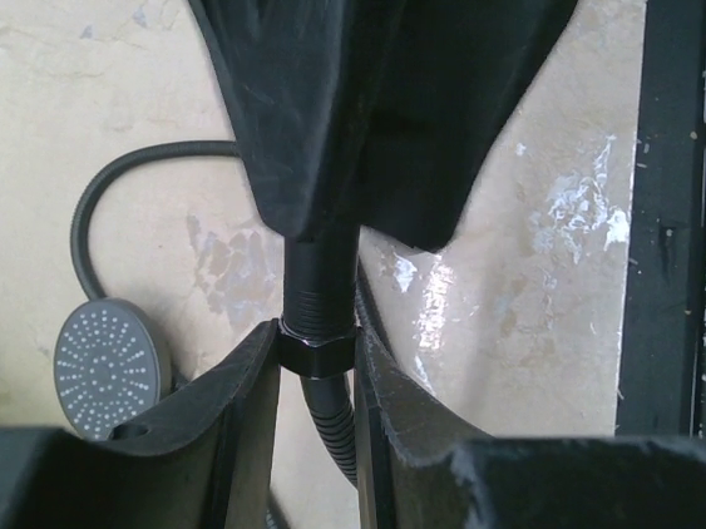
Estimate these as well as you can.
Query: Depth reading at the point at (572, 139)?
Result: It's 0.329 m away.
Query: Say the depth of the point at (194, 28).
Result: Somewhere near 0.459 m.
Query: Estimate how far from the lens the point at (89, 92) is.
Result: The point at (89, 92) sits about 0.491 m away.
Query: distance from camera to the point at (256, 110)?
Result: The depth is 0.087 m.
Query: Which is closest to the camera between the point at (241, 8) and the point at (632, 330)?
Result: Closer: the point at (241, 8)
